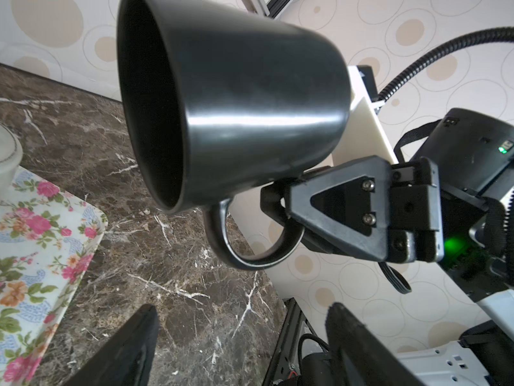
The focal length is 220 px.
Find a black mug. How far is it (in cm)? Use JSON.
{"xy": [235, 83], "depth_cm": 7.4}
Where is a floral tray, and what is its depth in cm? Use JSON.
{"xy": [13, 259], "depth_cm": 24.8}
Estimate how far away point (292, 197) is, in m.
0.12
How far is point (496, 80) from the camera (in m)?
0.48
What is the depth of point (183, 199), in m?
0.08
